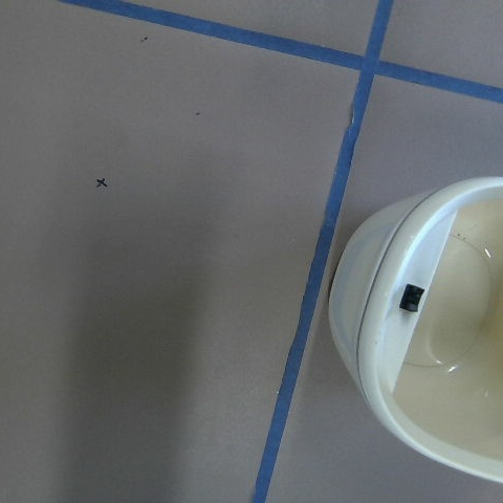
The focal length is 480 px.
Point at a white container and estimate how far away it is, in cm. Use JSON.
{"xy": [458, 372], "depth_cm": 34.0}
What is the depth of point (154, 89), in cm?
34.8
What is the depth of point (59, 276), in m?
0.358
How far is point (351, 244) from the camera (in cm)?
31.2
